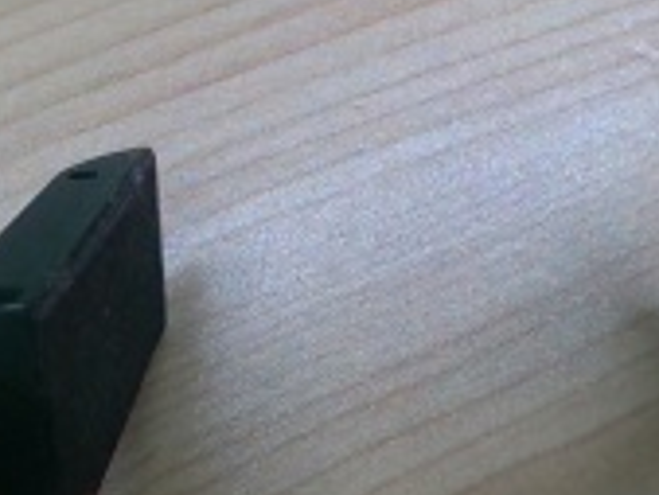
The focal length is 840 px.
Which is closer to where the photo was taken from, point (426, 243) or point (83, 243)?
point (83, 243)

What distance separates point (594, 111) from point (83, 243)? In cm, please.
7.8

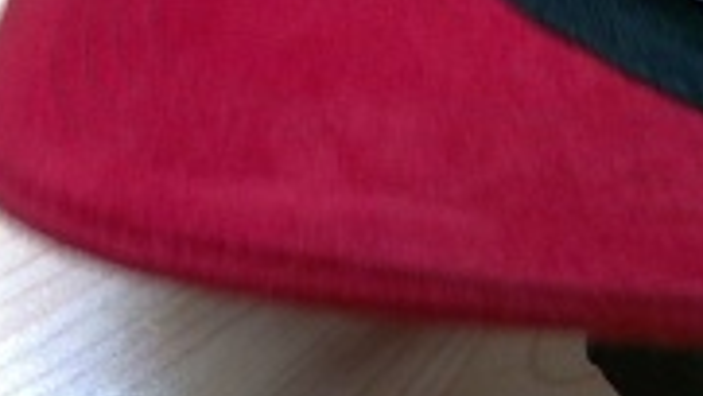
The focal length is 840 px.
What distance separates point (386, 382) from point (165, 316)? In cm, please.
4.6

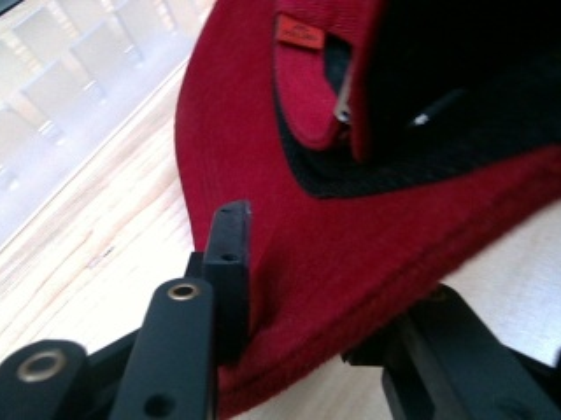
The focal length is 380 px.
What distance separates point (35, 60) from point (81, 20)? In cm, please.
4.7

